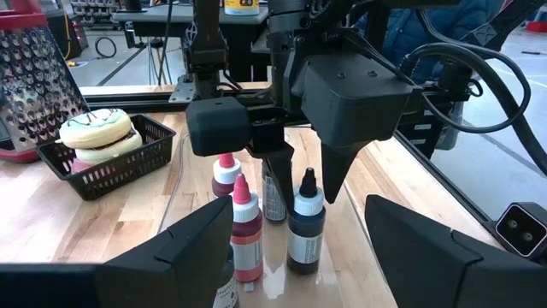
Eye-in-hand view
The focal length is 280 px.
* **the spot at pixel column 94, row 132/the spot at pixel column 349, row 122 closer to camera:** The spot at pixel column 349, row 122.
* **camera range to the spot at pixel column 67, row 38:** 143 in.
* **the spot at pixel column 195, row 62 camera depth:** 22 in.
